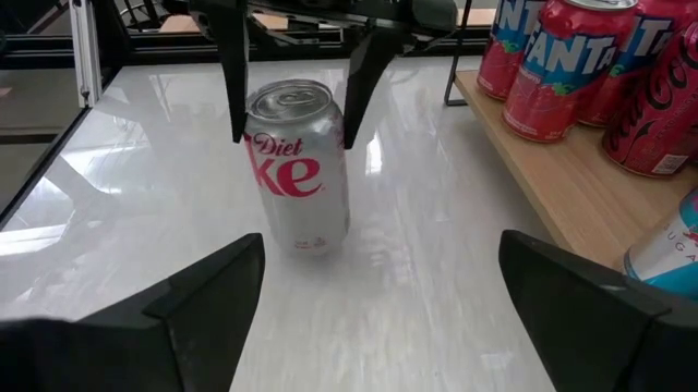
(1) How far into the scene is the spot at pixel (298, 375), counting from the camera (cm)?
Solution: About 23.9 cm.
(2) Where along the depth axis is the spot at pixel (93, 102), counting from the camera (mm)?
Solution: Its depth is about 457 mm.
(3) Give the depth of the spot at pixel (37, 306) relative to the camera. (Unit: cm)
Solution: The spot at pixel (37, 306) sits about 27.1 cm away.
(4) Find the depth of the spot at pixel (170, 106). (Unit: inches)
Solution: Close to 18.1 in.
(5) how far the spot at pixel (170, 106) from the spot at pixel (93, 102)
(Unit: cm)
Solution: It comes to 10.1 cm.
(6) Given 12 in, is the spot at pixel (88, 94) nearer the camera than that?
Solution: No
